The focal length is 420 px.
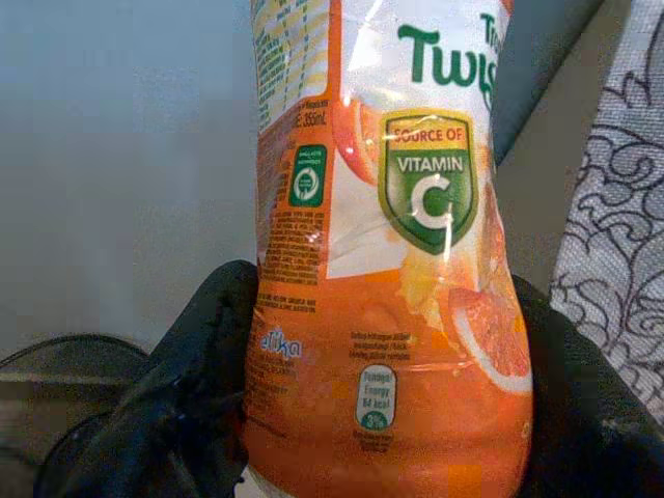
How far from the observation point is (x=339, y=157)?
0.07m

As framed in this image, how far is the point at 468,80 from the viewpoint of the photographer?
2.72 inches

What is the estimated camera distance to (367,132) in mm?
66

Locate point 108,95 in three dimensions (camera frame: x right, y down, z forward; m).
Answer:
(-0.170, -0.114, 0.320)

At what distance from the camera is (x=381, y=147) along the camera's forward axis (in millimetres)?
66

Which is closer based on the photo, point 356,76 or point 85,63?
point 356,76

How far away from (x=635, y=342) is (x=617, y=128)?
0.10 metres

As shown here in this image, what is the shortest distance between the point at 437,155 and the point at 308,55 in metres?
0.03

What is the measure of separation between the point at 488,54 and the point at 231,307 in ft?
0.20

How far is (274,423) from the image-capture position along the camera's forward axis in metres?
0.07

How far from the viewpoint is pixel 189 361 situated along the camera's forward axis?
0.205ft

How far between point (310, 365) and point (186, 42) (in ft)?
0.96

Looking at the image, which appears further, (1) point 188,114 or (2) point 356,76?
(1) point 188,114

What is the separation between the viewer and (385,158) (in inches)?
2.59

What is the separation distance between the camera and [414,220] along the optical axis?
0.07 m

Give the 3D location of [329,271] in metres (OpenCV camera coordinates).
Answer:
(0.000, 0.004, 0.065)

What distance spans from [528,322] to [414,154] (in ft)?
0.12

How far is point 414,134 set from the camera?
0.217ft

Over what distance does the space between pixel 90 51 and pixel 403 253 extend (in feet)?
1.06

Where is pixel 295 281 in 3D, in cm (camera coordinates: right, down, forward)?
(-0.6, 0.6, 6.7)

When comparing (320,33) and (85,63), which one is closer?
(320,33)
